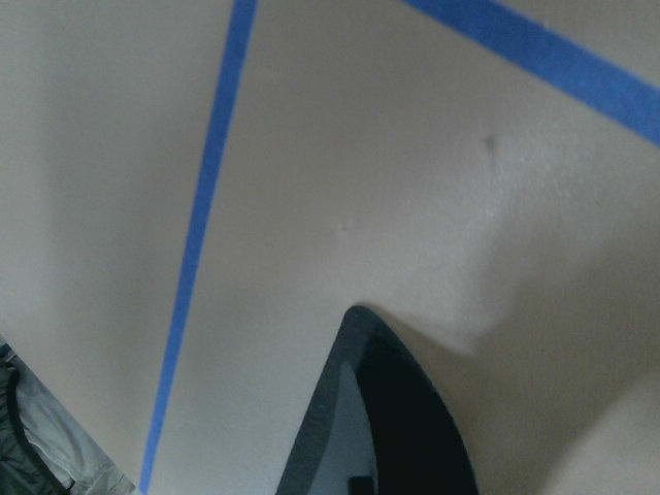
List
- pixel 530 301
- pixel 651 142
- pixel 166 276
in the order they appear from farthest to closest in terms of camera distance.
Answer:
1. pixel 166 276
2. pixel 530 301
3. pixel 651 142

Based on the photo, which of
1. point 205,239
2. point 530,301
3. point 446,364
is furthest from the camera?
point 205,239

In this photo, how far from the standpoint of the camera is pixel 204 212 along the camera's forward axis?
22.1 cm

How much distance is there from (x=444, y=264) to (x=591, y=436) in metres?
0.074

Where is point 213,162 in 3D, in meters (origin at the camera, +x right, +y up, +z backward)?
(-0.050, 0.036, -0.205)

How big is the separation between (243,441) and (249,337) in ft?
0.255

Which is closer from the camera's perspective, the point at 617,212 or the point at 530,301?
the point at 617,212

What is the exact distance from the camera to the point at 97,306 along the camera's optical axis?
12.29 inches

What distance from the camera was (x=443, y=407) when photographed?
0.176 meters

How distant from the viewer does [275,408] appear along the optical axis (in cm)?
24.5

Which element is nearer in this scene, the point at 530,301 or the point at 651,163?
the point at 651,163

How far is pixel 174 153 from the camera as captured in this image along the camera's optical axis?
8.52 inches

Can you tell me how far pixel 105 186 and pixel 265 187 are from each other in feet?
0.367

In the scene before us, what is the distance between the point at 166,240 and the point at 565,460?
19.9 cm

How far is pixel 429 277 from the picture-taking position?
16.8 centimetres

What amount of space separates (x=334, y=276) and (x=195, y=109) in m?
0.091

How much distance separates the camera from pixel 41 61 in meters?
0.245

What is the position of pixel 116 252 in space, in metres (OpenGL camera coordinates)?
(-0.123, -0.004, -0.274)

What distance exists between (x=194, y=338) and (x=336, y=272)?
0.114 metres

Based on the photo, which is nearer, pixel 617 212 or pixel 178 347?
pixel 617 212

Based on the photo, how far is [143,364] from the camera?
0.307 m

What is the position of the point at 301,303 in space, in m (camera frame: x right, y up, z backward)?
(-0.012, -0.025, -0.208)

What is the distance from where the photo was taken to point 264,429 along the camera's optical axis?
0.257 meters
